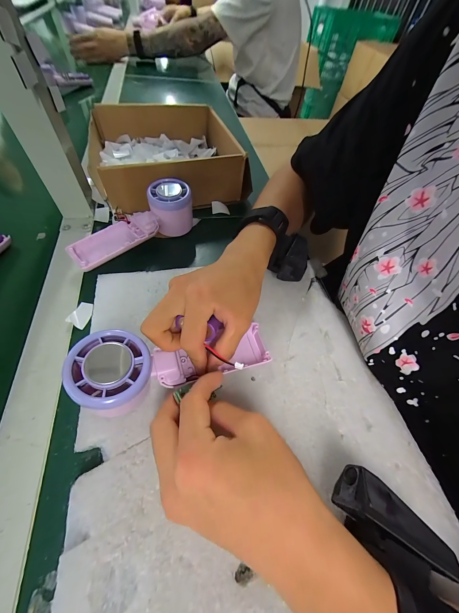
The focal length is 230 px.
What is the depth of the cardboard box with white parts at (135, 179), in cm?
39.2
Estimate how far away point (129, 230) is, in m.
0.275
